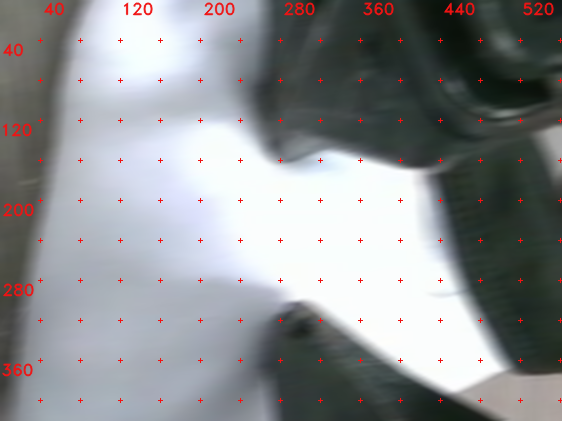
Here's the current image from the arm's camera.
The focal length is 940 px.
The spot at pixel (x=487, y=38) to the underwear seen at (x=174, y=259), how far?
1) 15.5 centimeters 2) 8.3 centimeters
2
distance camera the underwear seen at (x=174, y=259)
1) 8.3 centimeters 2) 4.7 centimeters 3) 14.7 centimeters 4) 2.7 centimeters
3
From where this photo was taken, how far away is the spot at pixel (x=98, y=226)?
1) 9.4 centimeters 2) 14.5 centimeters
2
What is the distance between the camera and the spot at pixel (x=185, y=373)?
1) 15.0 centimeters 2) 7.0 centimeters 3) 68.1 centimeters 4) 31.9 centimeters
1
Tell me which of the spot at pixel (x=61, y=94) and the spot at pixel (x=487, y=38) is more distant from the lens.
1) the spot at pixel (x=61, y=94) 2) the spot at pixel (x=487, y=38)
1
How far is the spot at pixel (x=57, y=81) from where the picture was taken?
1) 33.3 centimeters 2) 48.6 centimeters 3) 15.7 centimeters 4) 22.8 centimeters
3
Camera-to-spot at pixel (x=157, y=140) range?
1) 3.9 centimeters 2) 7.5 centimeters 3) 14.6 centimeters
3
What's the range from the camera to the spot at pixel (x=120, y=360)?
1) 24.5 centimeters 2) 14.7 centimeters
2
